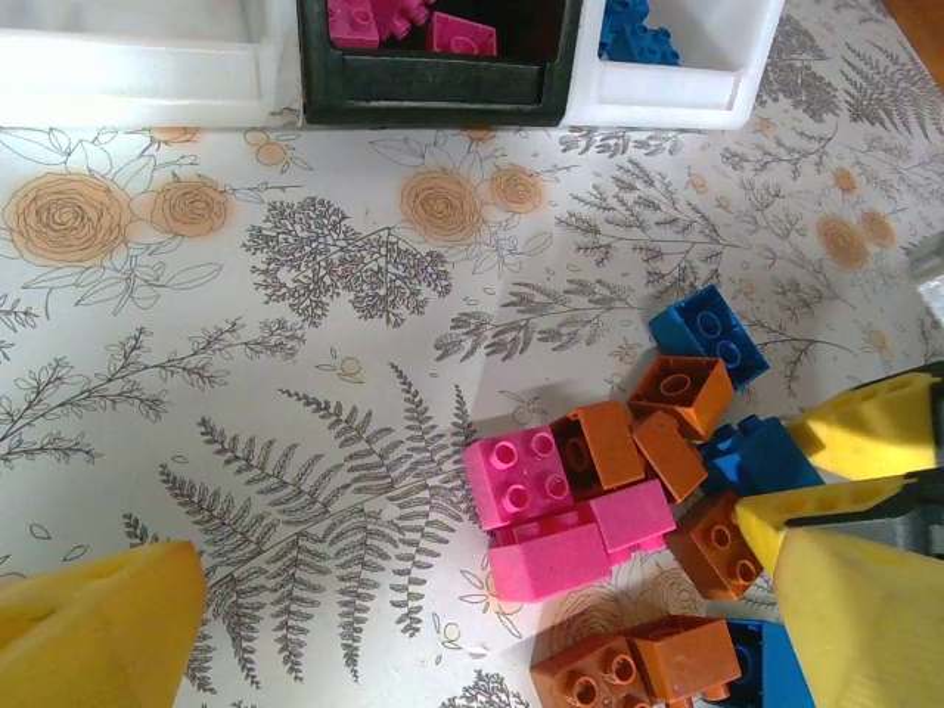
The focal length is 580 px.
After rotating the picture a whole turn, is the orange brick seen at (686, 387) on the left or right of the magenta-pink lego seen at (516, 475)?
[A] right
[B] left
A

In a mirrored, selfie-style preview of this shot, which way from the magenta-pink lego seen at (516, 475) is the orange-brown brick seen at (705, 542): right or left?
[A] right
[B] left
B

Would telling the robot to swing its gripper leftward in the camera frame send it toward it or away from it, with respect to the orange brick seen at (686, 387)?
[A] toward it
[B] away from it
B

